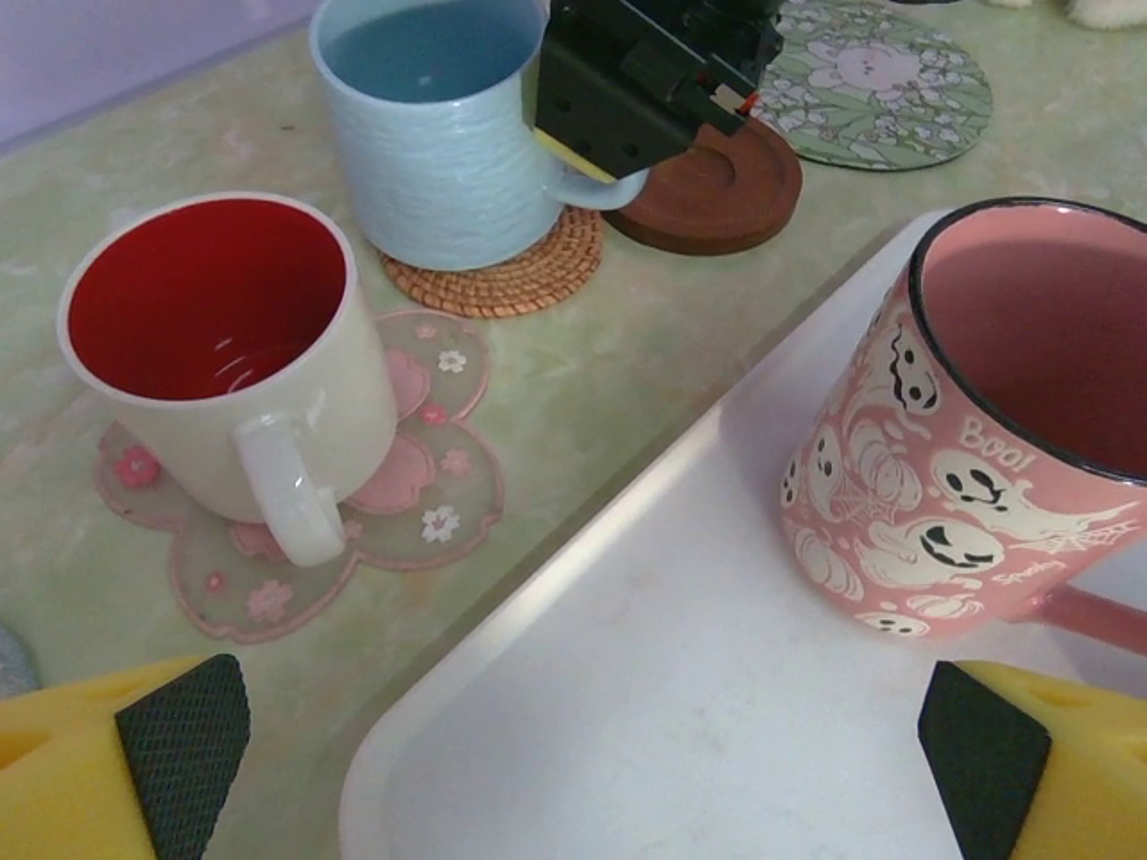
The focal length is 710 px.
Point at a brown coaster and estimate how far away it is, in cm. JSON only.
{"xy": [735, 189], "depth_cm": 35.4}
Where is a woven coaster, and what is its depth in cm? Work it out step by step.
Position in the image: (522, 276)
Edges: (409, 297), (603, 245)
Span in the image = sqrt((603 - 409)**2 + (297 - 245)**2) = 201 px
Actual span ~ 9.4 cm
Depth = focal length * actual span / span in the image = 710 * 9.4 / 201 = 33.2 cm
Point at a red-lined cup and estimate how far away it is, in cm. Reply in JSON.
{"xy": [217, 359], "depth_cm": 26.3}
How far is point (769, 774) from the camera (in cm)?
21.6
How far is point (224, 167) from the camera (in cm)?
36.0
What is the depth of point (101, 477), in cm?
26.2
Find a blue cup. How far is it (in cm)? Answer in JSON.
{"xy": [439, 135], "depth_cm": 25.3}
